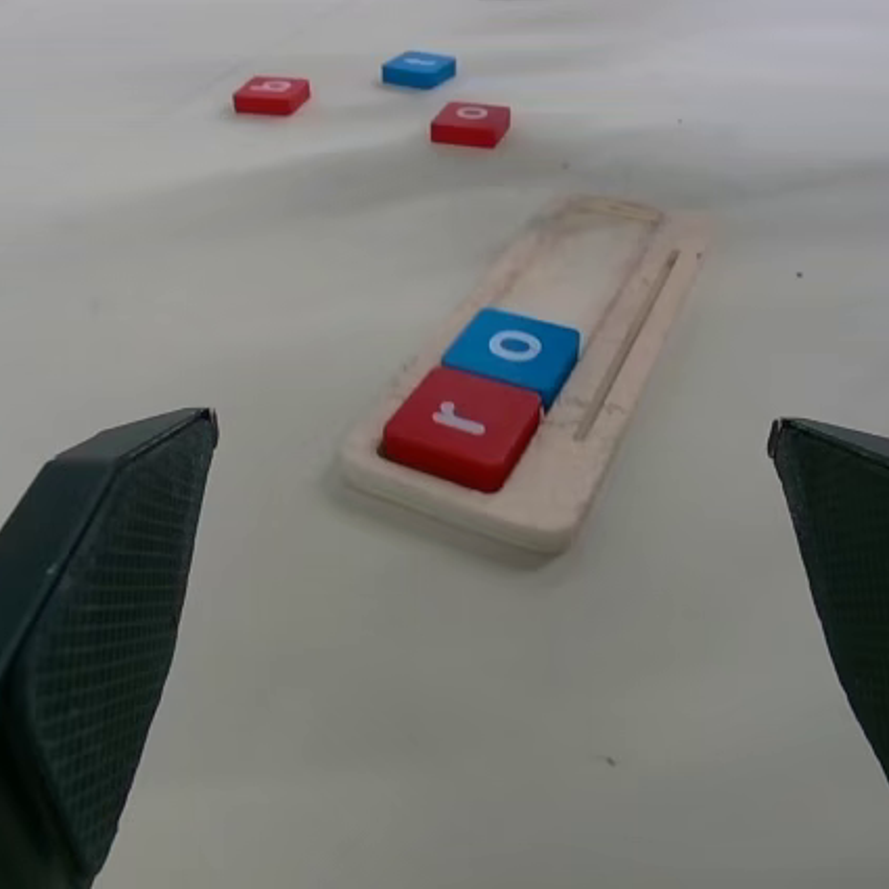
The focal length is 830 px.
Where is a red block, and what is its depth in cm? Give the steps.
Pixel: (463, 429)
Edges: (400, 406), (523, 447)
Span in the image = sqrt((523 - 400)**2 + (447 - 406)**2) = 130 px
Actual span ~ 2.9 cm
Distance from the camera = focal length * actual span / span in the image = 830 * 2.9 / 130 = 18.5 cm
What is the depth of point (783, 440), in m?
0.101
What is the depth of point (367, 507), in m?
0.177
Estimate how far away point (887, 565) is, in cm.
7.7
